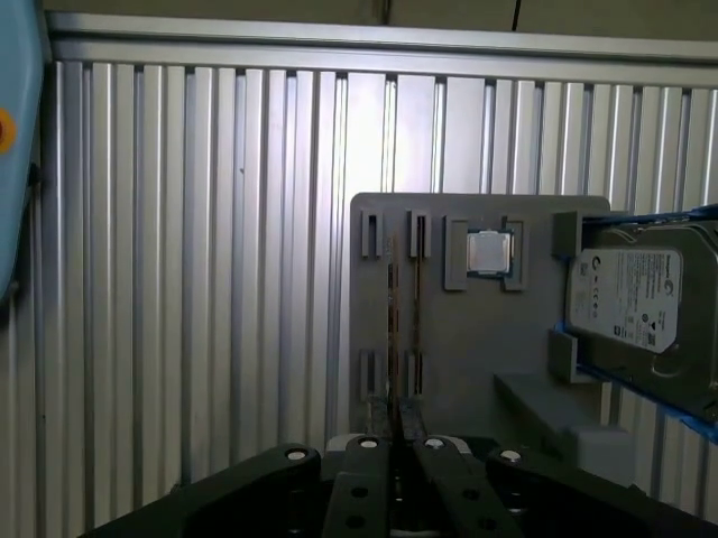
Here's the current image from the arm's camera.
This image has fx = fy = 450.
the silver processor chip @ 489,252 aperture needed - 34 mm
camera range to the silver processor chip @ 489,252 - 339 mm
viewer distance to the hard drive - 259 mm
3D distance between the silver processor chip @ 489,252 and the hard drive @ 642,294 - 108 mm
